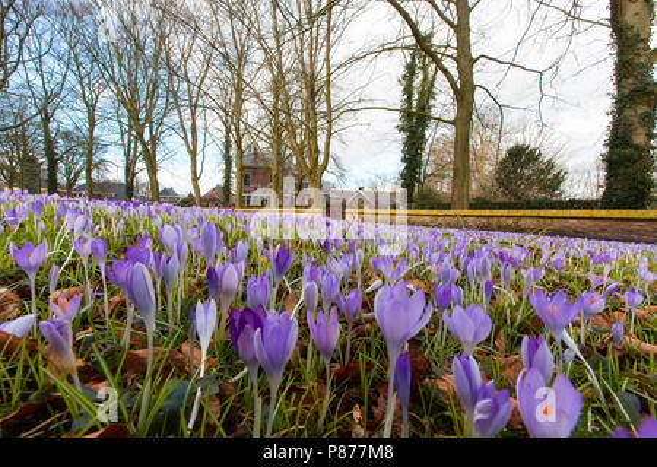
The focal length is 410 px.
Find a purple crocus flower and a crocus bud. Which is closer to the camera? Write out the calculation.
Purple crocus flower: at (399, 327), depth: about 30.3 cm
Crocus bud: at (275, 345), depth: about 27.5 cm
Compare the depths: 27.5 < 30.3
Closer: crocus bud
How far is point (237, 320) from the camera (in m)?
0.287
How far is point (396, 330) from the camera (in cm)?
30.5
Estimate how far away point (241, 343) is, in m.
0.284
